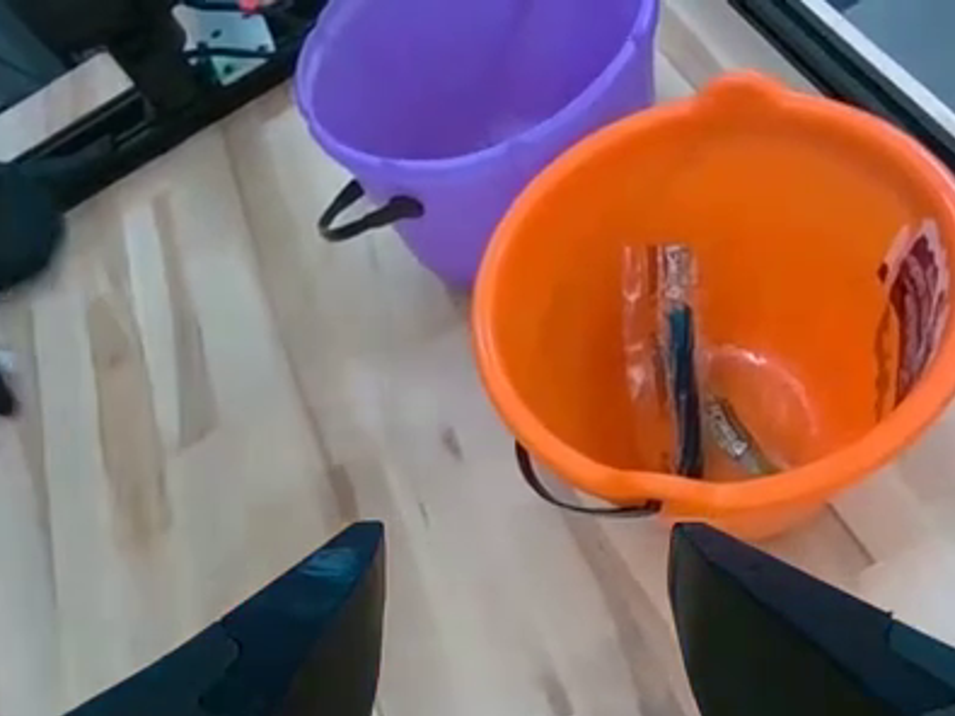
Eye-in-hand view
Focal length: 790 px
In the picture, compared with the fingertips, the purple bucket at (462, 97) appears higher.
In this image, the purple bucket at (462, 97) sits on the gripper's left.
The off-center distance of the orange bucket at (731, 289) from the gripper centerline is 10.7 centimeters to the right.
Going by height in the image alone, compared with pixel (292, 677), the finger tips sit higher.
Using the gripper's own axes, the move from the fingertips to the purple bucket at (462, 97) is 1.7 centimeters to the left, 7.7 centimeters up and 41.9 centimeters forward.
